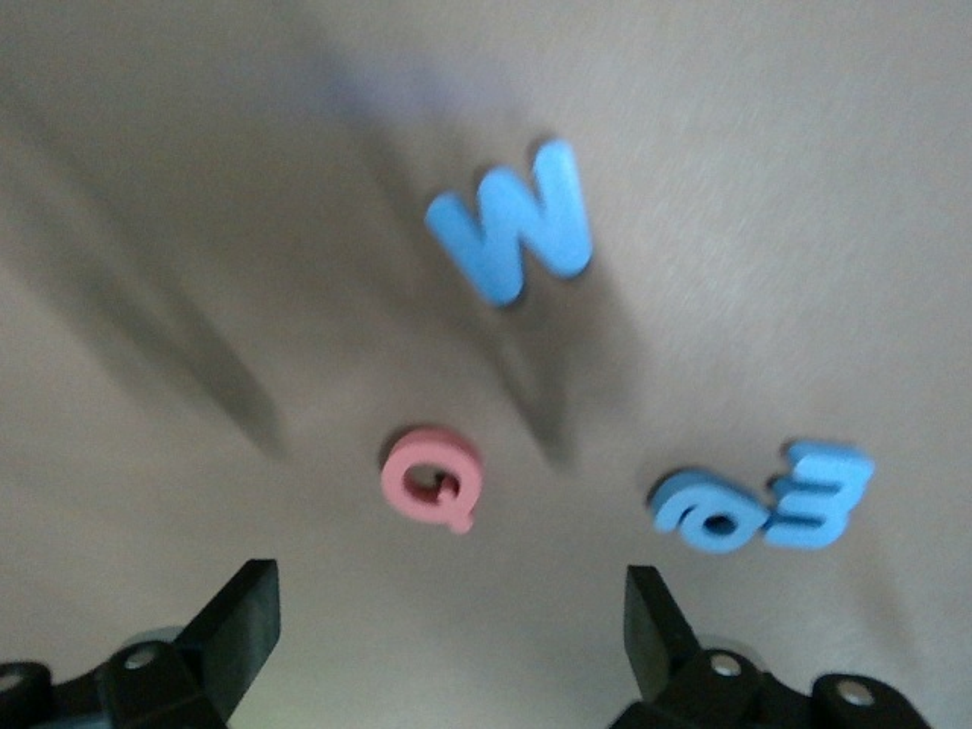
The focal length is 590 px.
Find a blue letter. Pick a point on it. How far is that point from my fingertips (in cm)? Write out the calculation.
Where the fingertips would meet: at (453, 593), depth ~ 16.4 cm
Blue letter: at (549, 220), depth ~ 14.5 cm
Forward = object depth - fingertip depth = 14.5 - 16.4 = -1.9 cm
Right of the fingertips ~ 2.5 cm
Down from the fingertips ~ -9.9 cm
Straight-line distance = sqrt(forward**2 + right**2 + down**2) = sqrt((-1.9)**2 + 2.5**2 + (-9.9)**2) = 10.4 cm
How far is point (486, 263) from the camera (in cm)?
15.2
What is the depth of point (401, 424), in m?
0.187
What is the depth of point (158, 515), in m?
0.212
